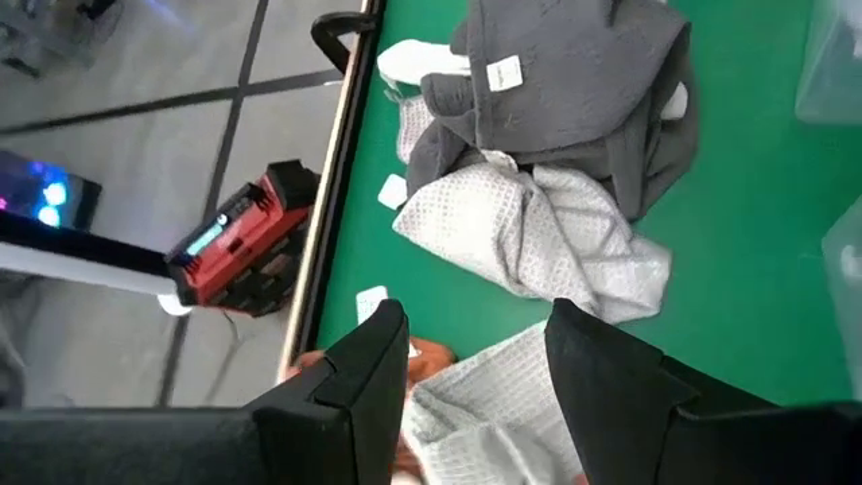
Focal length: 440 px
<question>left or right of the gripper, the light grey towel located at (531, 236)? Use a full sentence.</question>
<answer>In the photo, the light grey towel located at (531, 236) is found to the right of the gripper.</answer>
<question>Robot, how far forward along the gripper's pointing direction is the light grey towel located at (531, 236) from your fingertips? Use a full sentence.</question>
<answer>The forward distance from the fingertips along the approach axis to the light grey towel located at (531, 236) is 27.2 cm.</answer>
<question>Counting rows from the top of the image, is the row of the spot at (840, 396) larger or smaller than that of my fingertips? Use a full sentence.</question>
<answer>The row number is larger for the spot at (840, 396).</answer>
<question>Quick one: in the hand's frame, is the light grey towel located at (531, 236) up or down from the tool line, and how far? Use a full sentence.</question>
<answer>For the arm to point straight at the light grey towel located at (531, 236), its up/down shift in gripper coordinates is 6.9 cm down.</answer>
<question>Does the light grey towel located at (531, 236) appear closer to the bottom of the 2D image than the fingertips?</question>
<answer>No.</answer>
